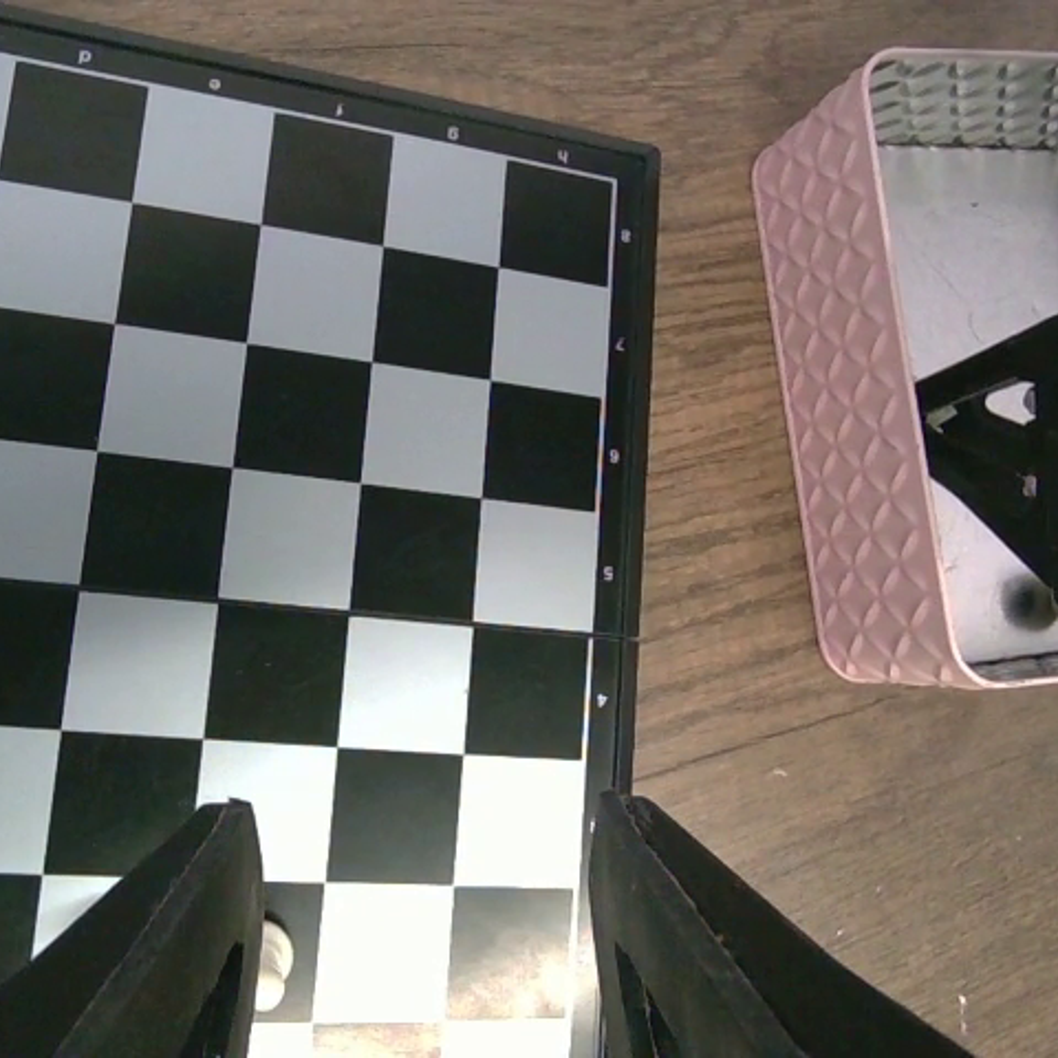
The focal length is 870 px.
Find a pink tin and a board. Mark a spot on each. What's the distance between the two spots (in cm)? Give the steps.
Pink tin: pixel (940, 203), depth ~ 28.2 cm
Board: pixel (181, 397), depth ~ 20.9 cm
Difference in the image plane ~ 24.1 cm
Depth difference = 28.2 - 20.9 = 7.3 cm
Total distance = sqrt(difference in the image plane**2 + depth difference**2) = sqrt(24.1**2 + 7.3**2) = 25.2 cm
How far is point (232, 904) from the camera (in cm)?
8.2
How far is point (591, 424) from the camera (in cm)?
23.3
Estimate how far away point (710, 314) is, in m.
0.263
